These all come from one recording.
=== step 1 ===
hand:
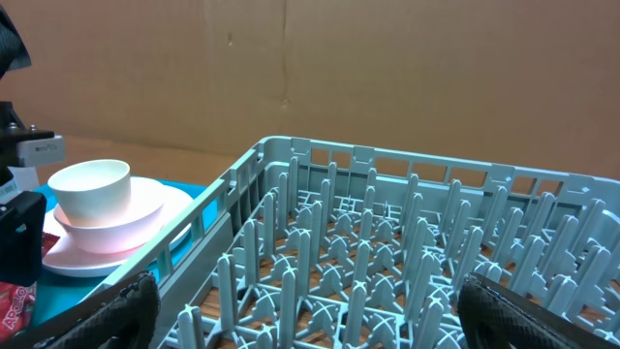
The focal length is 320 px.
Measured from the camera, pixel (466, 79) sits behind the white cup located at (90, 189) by 20.0 centimetres.
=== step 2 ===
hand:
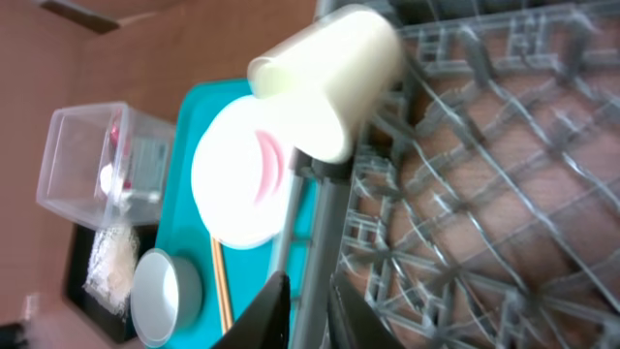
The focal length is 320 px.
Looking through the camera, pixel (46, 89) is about 83.5 centimetres away.
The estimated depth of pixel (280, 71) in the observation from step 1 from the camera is 57.2 centimetres.
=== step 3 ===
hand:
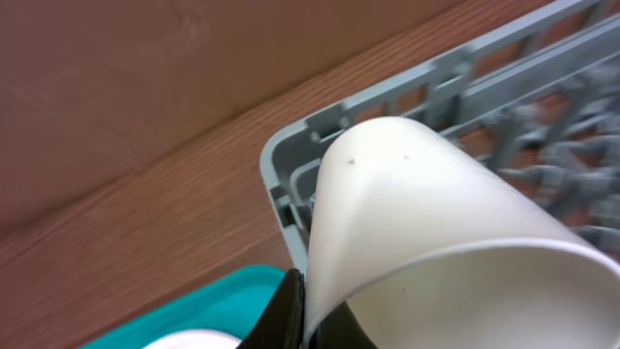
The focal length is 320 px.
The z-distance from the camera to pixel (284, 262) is 27.4 centimetres.
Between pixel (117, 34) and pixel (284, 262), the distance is 23.1 centimetres.
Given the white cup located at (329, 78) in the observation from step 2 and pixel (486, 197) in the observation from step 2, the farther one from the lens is pixel (486, 197) in the observation from step 2.
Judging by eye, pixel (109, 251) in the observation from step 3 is 32.5 centimetres from the camera.
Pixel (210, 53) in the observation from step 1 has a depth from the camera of 58.5 centimetres.
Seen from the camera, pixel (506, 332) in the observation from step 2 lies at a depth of 21.9 centimetres.
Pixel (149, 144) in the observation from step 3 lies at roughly 34.9 centimetres from the camera.
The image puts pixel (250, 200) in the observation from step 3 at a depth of 31.3 centimetres.
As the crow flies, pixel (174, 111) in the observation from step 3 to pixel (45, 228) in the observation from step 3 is 21.4 centimetres.
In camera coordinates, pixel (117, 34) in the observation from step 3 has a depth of 24.8 centimetres.
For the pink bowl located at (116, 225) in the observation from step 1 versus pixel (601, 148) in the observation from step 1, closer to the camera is the pink bowl located at (116, 225) in the observation from step 1.
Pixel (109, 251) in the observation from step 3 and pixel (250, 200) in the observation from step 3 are 15.9 centimetres apart.
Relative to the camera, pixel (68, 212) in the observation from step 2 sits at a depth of 51.0 centimetres.
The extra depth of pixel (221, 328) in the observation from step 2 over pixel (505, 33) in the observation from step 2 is 15.7 centimetres.
